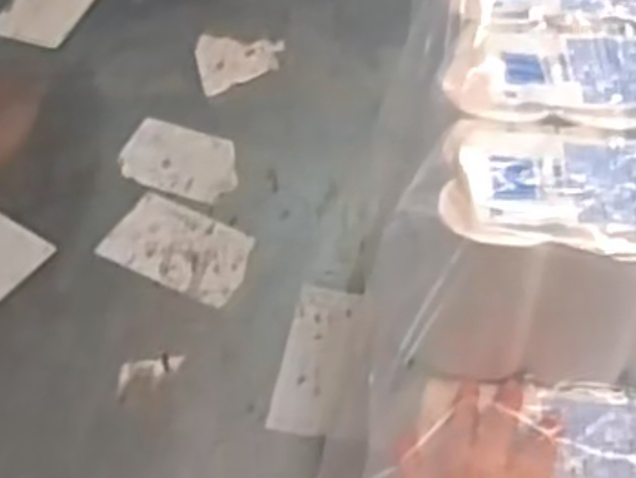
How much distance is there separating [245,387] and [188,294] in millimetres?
96

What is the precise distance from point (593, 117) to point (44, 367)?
0.441 meters

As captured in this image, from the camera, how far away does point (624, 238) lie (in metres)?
0.534

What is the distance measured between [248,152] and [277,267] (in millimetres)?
129

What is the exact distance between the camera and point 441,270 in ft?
1.796

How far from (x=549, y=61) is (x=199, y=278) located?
13.84 inches

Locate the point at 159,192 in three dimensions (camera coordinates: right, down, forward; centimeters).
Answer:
(-13.2, -4.1, 90.8)

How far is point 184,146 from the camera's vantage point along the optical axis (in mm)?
941

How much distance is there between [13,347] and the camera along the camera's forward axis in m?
0.813

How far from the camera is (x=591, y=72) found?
2.061 ft

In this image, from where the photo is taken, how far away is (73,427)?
0.771m

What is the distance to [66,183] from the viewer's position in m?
0.917

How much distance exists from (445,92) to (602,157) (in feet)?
0.324

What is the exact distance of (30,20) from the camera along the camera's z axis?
3.422ft

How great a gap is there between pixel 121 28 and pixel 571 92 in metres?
0.556

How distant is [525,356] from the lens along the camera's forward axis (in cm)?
62.3

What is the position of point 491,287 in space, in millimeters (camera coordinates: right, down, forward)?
(94, 26, 566)

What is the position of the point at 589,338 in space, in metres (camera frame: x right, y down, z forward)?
(0.158, 0.058, 0.610)
